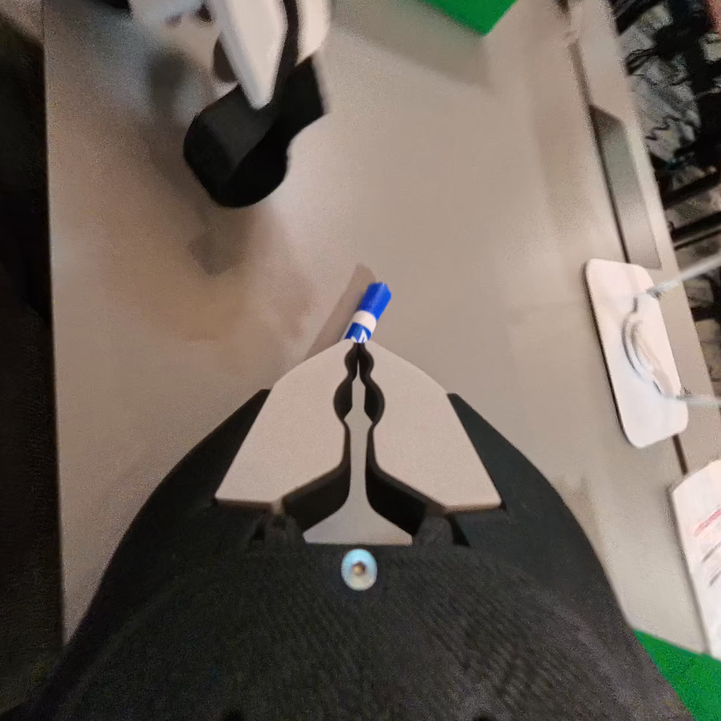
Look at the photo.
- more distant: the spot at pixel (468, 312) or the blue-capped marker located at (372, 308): The spot at pixel (468, 312)
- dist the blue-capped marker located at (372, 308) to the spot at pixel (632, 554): 36.7 centimeters
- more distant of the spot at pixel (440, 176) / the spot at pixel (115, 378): The spot at pixel (440, 176)
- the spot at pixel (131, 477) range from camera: 14.5 centimeters
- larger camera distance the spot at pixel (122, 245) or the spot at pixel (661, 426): The spot at pixel (661, 426)
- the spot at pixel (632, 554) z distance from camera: 30.5 centimeters
